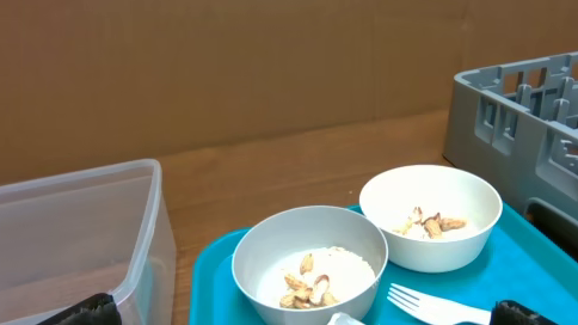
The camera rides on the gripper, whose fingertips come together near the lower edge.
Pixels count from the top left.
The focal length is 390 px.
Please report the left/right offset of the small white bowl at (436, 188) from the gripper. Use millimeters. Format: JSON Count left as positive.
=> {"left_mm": -135}
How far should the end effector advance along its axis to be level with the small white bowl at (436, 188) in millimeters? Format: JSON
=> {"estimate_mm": 285}
